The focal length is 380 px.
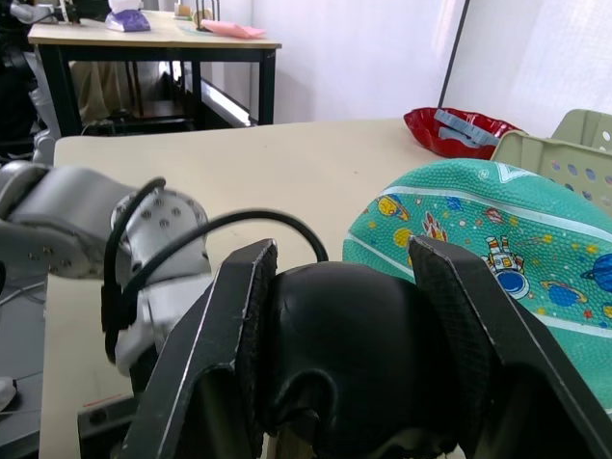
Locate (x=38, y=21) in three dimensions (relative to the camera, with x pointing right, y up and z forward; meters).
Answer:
(-0.985, 0.763, 1.365)

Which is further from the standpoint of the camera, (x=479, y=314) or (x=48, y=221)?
(x=48, y=221)

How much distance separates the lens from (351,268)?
8.6 centimetres

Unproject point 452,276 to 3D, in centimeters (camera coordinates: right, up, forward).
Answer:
(2.7, -0.9, 7.0)

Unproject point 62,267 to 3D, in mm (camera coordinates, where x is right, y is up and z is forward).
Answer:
(-150, -23, 230)

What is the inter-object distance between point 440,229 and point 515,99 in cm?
75.0

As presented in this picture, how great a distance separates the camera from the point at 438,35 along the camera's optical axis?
1019mm

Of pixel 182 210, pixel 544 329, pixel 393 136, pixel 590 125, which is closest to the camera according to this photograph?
pixel 544 329

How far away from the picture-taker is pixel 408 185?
26.4 centimetres

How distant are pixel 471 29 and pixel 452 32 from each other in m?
0.091

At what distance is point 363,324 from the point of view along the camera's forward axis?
70mm

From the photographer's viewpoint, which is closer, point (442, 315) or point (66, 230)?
point (442, 315)

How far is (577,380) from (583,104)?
0.860 meters

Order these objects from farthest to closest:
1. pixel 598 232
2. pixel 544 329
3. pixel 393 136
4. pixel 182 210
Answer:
pixel 393 136
pixel 182 210
pixel 598 232
pixel 544 329

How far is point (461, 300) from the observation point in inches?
2.61

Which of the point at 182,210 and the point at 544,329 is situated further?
the point at 182,210

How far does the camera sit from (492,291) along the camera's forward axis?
0.215 feet

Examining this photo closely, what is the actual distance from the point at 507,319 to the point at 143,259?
192 millimetres

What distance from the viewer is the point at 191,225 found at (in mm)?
240

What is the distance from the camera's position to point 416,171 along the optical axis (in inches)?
10.62

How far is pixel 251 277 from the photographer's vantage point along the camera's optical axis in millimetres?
73

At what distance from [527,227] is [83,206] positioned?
0.260m

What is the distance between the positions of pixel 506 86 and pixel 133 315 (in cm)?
91.5
